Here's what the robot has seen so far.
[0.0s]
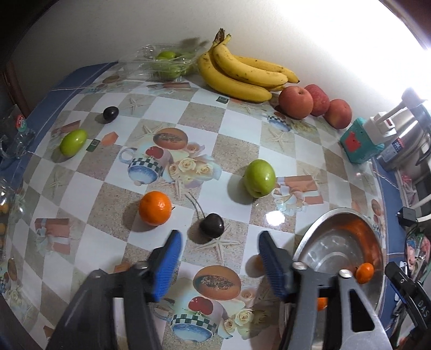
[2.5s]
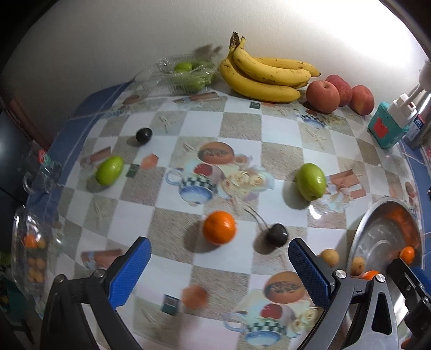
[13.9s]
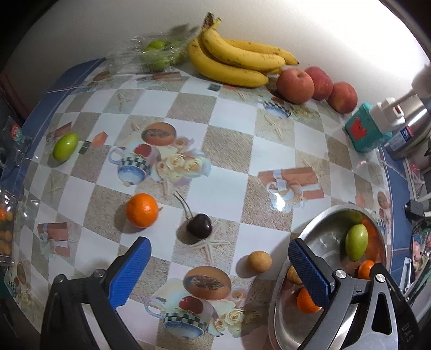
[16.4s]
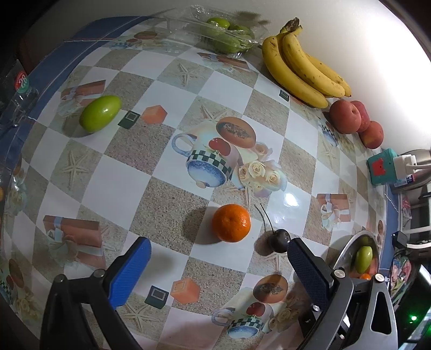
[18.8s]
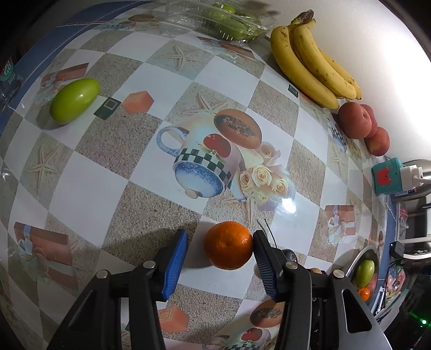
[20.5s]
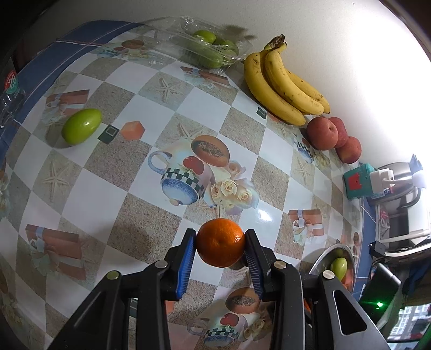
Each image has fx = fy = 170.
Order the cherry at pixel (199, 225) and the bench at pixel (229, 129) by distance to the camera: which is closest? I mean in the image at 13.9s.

the cherry

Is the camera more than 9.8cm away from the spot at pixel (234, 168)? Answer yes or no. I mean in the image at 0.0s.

yes

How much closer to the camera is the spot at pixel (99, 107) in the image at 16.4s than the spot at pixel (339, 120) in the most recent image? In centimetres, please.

17.9cm

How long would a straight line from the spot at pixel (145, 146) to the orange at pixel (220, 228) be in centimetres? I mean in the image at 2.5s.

19.5cm

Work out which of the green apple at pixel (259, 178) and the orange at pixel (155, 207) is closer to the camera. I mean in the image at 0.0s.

the orange

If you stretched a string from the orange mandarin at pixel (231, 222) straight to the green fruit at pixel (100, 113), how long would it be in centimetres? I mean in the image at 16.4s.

17.9cm

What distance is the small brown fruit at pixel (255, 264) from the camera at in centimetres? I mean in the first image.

17.6cm

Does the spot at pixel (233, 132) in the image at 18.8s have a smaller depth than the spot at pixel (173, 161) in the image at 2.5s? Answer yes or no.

yes

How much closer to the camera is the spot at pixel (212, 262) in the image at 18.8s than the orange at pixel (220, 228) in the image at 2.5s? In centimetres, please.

5.0cm

